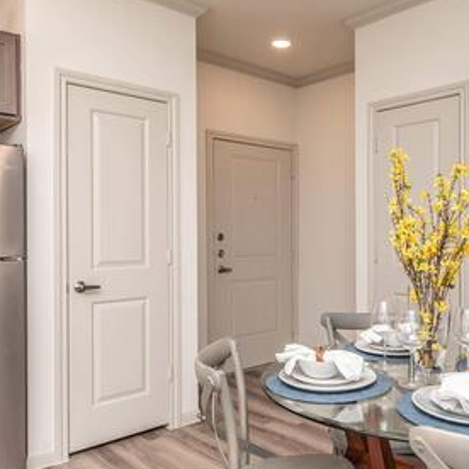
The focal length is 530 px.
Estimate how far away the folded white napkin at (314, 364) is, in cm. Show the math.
Endpoints: (275, 357), (365, 369)
Real size ≈ 30.0 cm
Apparent size = √((365 - 275)² + (369 - 357)²) = 91 px
Distance = focal length × real size / apparent size = 530 × 30.0 / 91 = 174.7 cm
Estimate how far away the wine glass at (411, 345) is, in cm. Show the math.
Endpoints: (407, 307), (412, 388)
Real size ≈ 28.1 cm
Apparent size = √((412 - 407)² + (388 - 307)²) = 81 px
Distance = focal length × real size / apparent size = 530 × 28.1 / 81 = 183.9 cm
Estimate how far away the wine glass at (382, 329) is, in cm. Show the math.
Endpoints: (377, 303), (386, 348)
Real size ≈ 18.0 cm
Apparent size = √((386 - 377)² + (348 - 303)²) = 46 px
Distance = focal length × real size / apparent size = 530 × 18.0 / 46 = 207.4 cm
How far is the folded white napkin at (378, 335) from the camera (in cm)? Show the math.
Endpoints: (359, 334), (394, 334)
Real size ≈ 14.3 cm
Apparent size = 394 - 359 = 35 px
Distance = focal length × real size / apparent size = 530 × 14.3 / 35 = 216.5 cm
